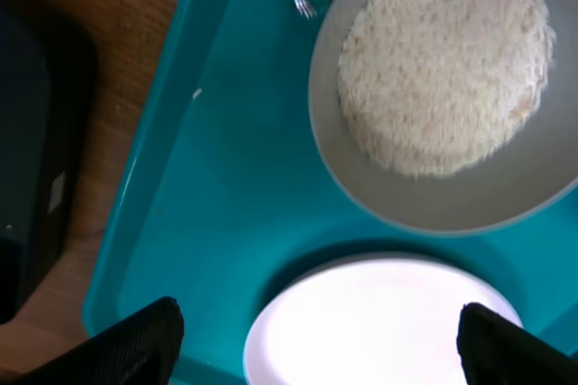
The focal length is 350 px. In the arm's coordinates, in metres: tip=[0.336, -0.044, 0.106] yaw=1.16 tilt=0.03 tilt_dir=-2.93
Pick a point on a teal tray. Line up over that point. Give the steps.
Teal tray: at (232, 215)
Where the gripper would land: (323, 171)
Error right in the image ≈ -0.054 m
Error up in the image ≈ -0.030 m
Image right, in the arm's axes = (cos(yaw), sin(yaw)) = (cos(1.16), sin(1.16)) = (0.399, 0.917)
Image up, in the arm's axes = (-sin(yaw), cos(yaw)) = (-0.917, 0.399)
Move = error right × image right + error up × image up = -0.054 × (0.399, 0.917) + (-0.030) × (-0.917, 0.399) = (0.006, -0.061) m
Goal = tip + move = (0.336, -0.044) + (0.006, -0.061) = (0.342, -0.105) m
Length of the move = √(0.006² + (-0.061)²) = 0.061 m
Lined up to begin with (within 0.02 m)? 0.061 ≥ 0.02, so no
